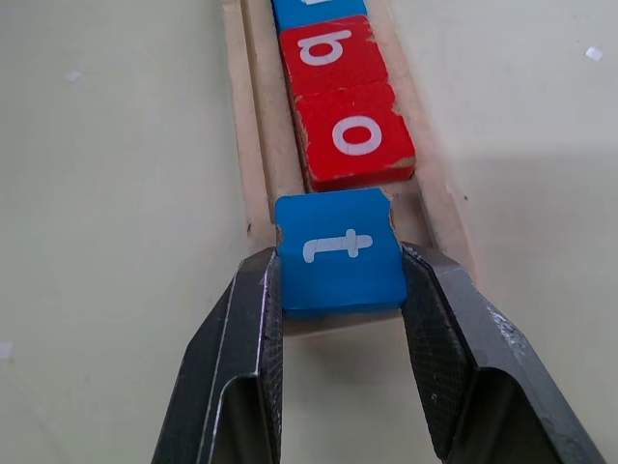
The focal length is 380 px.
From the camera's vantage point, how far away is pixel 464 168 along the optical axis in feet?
0.382

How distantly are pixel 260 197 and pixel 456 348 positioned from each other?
0.227 ft

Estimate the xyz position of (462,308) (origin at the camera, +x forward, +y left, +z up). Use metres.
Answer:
(0.066, -0.028, -0.013)

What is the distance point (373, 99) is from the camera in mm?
115

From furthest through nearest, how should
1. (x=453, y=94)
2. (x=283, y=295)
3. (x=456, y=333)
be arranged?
(x=453, y=94) → (x=283, y=295) → (x=456, y=333)

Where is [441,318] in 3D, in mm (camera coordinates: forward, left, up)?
(67, -24, -15)

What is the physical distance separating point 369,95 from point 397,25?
42 mm

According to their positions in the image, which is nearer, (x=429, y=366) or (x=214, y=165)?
(x=429, y=366)

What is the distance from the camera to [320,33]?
4.98 inches

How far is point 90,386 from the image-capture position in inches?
3.95

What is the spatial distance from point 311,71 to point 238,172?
40mm

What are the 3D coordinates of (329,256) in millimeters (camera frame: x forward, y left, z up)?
(94, -6, -6)

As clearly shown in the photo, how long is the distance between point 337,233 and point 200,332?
4.4cm

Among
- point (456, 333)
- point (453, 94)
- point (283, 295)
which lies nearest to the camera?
point (456, 333)

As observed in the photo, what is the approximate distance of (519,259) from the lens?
0.106m

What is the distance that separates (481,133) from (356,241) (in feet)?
0.200

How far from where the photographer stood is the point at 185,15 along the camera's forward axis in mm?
144

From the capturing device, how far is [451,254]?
105mm

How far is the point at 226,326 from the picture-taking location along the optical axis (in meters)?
0.066

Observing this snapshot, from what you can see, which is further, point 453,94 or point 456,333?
point 453,94

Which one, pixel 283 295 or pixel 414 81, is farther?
pixel 414 81

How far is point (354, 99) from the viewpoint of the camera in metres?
0.115

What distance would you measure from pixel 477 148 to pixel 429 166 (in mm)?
19
